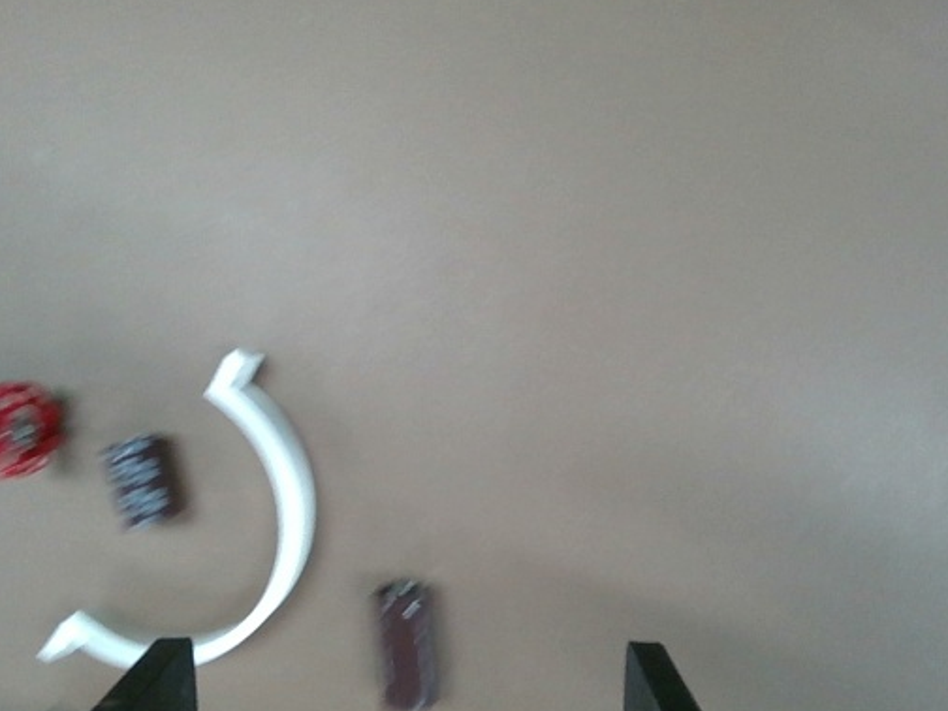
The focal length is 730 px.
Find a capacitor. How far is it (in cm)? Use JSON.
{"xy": [407, 646], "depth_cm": 37.5}
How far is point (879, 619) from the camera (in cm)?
36.7
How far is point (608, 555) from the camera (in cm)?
38.0
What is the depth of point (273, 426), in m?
0.383
